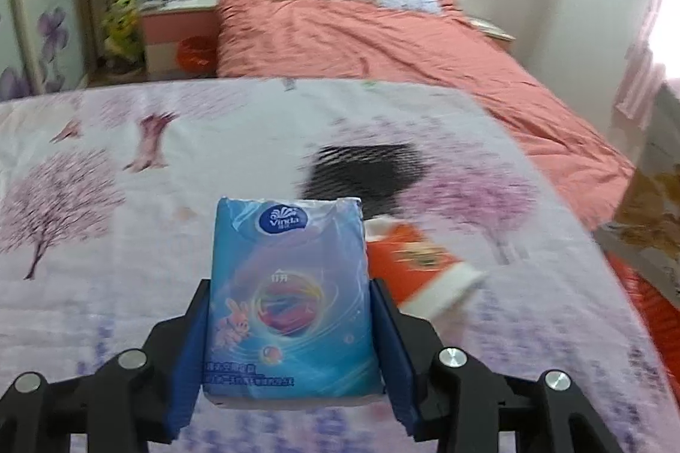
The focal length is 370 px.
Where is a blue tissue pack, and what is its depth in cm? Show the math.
Pixel: (291, 324)
Endpoints: (210, 303), (369, 303)
Apparent size = 369 − 210 = 159 px
Physical size ≈ 4.7 cm
Depth = focal length × physical size ÷ apparent size = 370 × 4.7 ÷ 159 = 10.9 cm
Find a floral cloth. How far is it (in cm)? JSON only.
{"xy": [4, 240], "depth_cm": 22.9}
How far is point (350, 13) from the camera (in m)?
1.671
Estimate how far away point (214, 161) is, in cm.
32.2
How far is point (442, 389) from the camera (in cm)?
6.8
